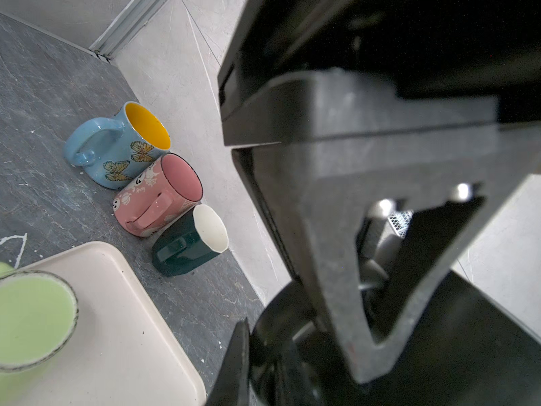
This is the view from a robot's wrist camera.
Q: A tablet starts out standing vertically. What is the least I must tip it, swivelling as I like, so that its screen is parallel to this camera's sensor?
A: 14°
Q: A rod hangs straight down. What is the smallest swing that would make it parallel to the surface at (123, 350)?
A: 87°
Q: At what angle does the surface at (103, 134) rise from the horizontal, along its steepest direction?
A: 87°
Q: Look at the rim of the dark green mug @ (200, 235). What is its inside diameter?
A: 0.078 meters
